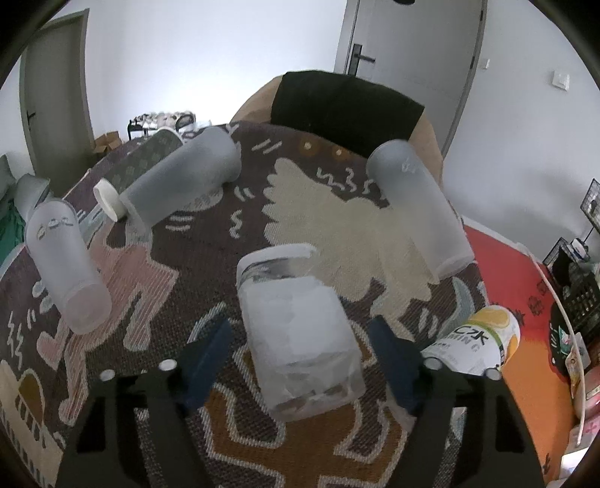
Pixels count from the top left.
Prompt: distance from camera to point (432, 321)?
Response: About 0.200 meters

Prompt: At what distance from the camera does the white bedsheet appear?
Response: Not in this picture

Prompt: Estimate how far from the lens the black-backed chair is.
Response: About 0.400 meters

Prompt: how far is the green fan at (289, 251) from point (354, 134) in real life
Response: Not found

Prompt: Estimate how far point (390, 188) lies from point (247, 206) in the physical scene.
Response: About 0.195 meters

